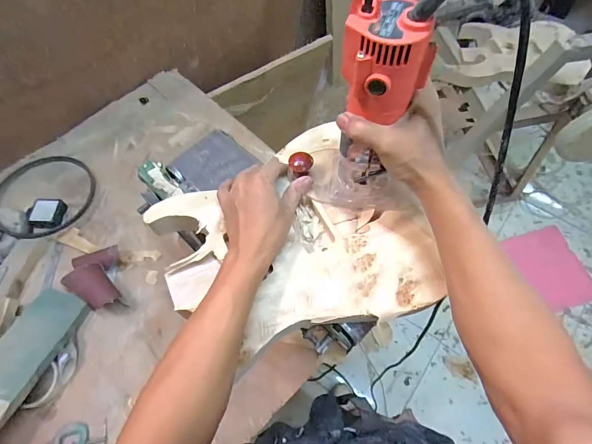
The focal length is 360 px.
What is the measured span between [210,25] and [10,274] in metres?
0.88

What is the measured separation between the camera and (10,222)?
0.81 m

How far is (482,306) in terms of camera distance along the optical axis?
34.6 centimetres

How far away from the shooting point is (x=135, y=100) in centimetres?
101.5

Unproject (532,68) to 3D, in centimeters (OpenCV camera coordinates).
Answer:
(60.4, -39.2, 90.9)

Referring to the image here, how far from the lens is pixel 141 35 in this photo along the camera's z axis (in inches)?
38.05

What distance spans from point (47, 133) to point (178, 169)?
2.022 feet

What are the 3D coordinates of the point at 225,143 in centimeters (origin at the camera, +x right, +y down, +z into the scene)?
(-11.9, -13.4, 60.2)

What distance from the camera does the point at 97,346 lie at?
699 mm

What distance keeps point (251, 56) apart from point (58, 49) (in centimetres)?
62.4

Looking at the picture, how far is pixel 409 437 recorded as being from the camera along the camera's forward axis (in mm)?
455

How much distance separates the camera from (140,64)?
3.323 feet

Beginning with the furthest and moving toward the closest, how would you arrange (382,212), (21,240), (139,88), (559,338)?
(139,88)
(21,240)
(382,212)
(559,338)

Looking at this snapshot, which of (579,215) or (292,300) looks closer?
(292,300)

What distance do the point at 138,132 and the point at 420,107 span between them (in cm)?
82.5

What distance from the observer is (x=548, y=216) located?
1.56m

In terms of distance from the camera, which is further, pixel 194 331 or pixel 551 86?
pixel 551 86

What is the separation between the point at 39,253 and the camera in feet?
2.63

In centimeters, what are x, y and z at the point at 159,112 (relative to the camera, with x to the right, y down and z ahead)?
(-37.5, -30.1, 97.9)

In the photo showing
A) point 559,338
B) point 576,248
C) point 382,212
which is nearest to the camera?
point 559,338

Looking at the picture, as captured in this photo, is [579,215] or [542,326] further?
[579,215]

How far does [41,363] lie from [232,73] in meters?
1.03

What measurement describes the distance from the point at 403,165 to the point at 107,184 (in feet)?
2.54
